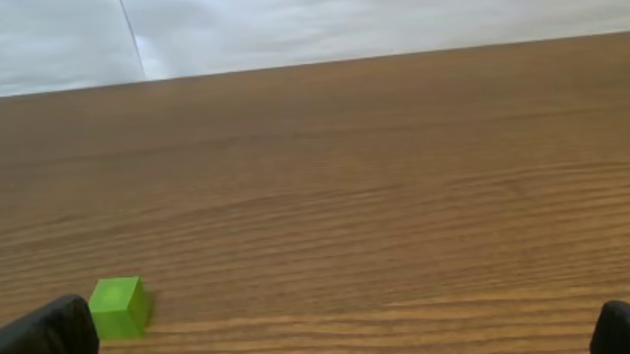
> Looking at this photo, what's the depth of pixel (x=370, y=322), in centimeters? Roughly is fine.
Approx. 30 cm.
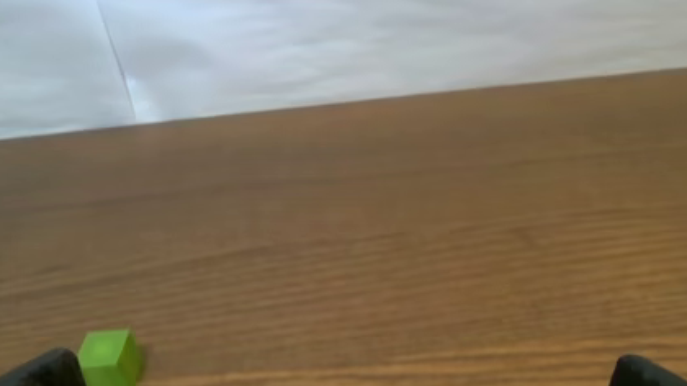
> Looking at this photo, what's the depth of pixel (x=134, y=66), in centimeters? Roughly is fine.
Approx. 60 cm.
